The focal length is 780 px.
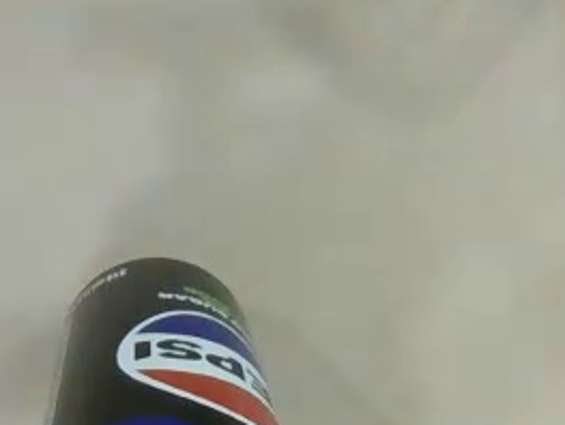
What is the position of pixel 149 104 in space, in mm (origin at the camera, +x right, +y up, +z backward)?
(-44, 36, -256)

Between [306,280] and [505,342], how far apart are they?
0.083m

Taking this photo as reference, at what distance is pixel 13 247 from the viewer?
0.251 metres

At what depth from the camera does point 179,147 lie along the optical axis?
25.9 centimetres

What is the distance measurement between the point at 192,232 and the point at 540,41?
0.485 ft

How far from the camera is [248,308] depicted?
0.268 m

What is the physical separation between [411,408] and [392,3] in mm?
146

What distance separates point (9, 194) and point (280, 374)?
0.370 feet

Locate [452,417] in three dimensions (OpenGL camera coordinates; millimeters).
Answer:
(66, -76, -285)

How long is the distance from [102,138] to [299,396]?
11.4cm

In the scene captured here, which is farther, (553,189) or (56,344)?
(553,189)

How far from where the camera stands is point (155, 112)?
256 mm

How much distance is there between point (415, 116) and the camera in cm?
27.3

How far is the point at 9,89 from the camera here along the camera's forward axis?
246 millimetres

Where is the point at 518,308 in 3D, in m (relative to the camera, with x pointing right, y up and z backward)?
(0.090, -0.035, -0.287)

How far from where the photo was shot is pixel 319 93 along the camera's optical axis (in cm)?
26.6

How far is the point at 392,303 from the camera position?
0.277 meters

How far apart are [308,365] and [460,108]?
10.6 centimetres

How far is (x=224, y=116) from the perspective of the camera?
10.26 inches
